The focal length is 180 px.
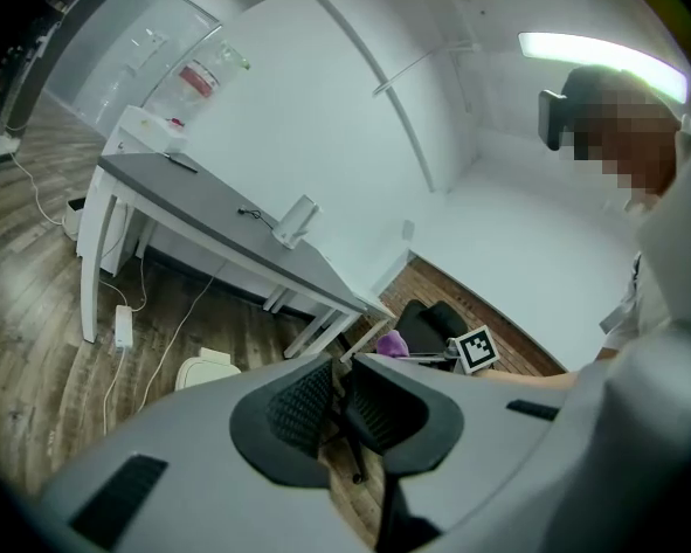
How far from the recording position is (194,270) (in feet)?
3.490

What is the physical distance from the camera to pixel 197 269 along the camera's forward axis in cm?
107.6

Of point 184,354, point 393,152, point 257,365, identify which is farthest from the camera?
point 393,152

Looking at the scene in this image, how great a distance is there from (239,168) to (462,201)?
7.255 ft

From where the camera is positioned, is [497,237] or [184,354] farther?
[497,237]

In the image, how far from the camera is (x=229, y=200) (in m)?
0.701

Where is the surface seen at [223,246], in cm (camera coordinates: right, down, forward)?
(-34.8, -8.5, 44.1)

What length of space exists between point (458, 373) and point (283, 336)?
143.9 cm

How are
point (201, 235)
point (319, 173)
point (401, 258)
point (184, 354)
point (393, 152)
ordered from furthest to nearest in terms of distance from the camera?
point (401, 258) > point (393, 152) > point (319, 173) > point (184, 354) > point (201, 235)

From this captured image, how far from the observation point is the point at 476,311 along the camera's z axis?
1408 millimetres

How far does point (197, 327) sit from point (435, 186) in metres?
2.485

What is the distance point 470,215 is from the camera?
5.410 feet

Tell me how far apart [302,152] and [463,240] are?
1.690 m

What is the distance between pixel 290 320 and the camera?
1.704 m

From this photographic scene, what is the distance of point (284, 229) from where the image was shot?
79.0 cm

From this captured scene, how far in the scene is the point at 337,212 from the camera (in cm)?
139.6

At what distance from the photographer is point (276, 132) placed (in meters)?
0.857

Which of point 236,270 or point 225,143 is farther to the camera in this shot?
point 236,270

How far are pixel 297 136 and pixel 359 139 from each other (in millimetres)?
480

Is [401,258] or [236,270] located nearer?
[236,270]

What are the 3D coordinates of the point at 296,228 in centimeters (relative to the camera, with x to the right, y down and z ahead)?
(-22.7, -22.2, 78.3)

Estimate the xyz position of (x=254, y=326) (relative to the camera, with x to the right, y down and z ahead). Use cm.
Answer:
(-70.7, 39.8, 126.3)

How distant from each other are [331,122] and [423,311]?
140.8 cm
